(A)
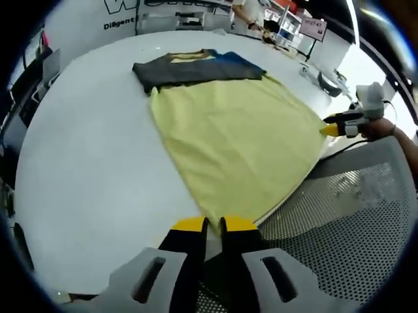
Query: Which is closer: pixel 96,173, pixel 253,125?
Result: pixel 96,173
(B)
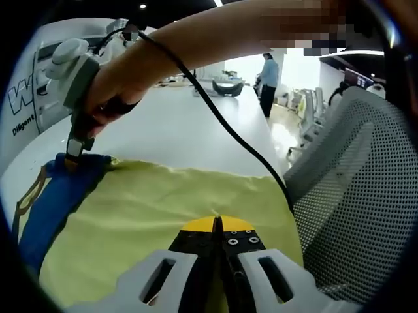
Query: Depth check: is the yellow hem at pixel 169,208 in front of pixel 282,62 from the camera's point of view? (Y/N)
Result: Y.
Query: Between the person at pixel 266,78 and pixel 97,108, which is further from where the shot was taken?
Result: person at pixel 266,78
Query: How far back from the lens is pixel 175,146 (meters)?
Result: 0.229
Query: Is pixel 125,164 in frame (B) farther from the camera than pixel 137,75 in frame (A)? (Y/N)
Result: N.
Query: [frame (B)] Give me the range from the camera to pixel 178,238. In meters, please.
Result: 0.075
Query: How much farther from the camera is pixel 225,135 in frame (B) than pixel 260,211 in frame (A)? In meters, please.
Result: 0.137
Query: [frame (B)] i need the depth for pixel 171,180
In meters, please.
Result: 0.161
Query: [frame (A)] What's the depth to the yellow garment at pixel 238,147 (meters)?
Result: 0.174
